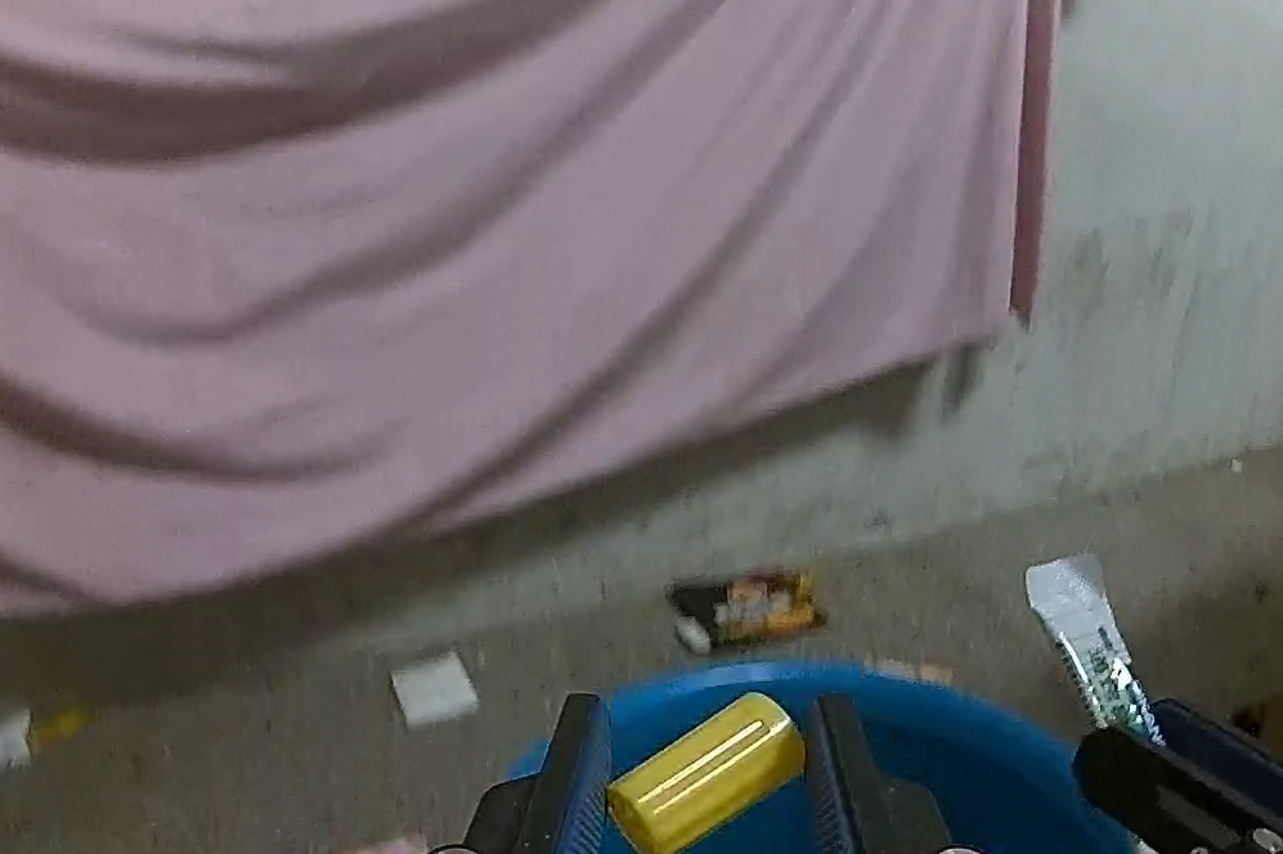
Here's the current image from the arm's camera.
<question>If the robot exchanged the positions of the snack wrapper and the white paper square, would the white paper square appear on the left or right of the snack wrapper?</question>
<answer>right</answer>
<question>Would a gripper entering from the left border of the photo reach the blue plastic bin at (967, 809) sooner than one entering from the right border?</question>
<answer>no</answer>
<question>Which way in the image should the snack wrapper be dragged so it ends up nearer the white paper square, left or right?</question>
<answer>left</answer>
